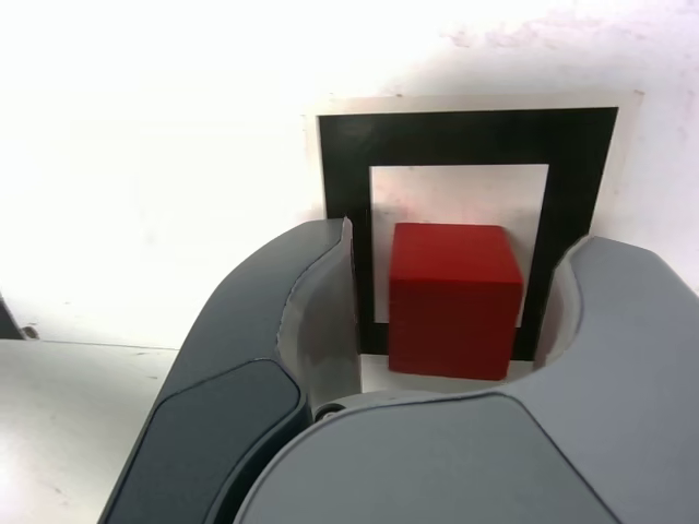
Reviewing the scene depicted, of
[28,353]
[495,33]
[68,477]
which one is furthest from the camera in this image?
[68,477]

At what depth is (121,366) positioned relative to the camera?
22.5cm

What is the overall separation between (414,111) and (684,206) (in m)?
0.10

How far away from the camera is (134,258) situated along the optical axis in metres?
0.19

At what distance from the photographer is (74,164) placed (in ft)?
0.56

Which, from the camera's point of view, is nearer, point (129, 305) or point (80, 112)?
point (80, 112)

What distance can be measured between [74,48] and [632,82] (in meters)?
0.18

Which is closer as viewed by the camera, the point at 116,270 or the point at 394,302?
the point at 394,302

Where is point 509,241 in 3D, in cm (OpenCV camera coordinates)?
(6.2, -0.8, 16.1)

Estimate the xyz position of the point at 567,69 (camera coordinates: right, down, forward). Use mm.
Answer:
(69, -60, 131)

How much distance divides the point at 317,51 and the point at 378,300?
9.8cm

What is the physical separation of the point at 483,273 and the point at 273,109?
90 mm

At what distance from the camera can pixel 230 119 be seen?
15.3 cm

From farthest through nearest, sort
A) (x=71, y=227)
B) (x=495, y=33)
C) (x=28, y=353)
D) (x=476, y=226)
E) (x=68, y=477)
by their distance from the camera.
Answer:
(x=68, y=477), (x=28, y=353), (x=71, y=227), (x=476, y=226), (x=495, y=33)

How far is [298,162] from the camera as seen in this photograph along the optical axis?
6.18 inches

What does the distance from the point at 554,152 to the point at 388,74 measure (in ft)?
0.20

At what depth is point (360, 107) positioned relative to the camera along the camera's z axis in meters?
0.14

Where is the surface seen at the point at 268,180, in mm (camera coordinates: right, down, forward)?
(-30, -31, 162)

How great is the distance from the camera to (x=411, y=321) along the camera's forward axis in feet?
0.44

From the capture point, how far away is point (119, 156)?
166 mm

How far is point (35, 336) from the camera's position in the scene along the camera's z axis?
0.22 metres

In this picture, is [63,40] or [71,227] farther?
[71,227]

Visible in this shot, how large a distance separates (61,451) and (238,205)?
22.7 cm
